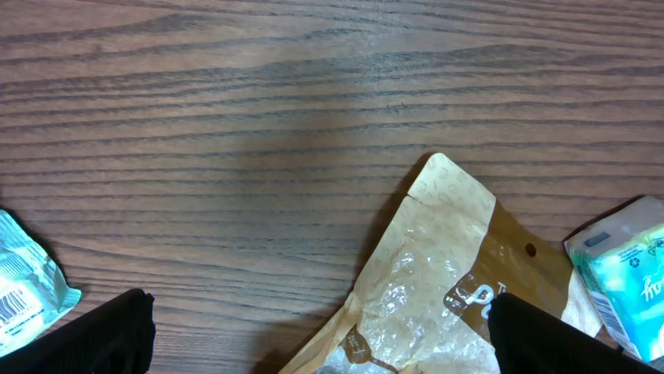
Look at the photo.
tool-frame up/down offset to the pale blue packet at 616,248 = 2.5 cm down
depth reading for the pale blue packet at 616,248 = 16.4 cm
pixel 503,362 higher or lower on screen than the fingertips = lower
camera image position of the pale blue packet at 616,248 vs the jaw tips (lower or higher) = higher
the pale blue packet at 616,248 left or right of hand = right
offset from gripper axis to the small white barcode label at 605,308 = 15.0 cm right, 6.5 cm down
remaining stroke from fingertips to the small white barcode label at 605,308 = 6.7 cm
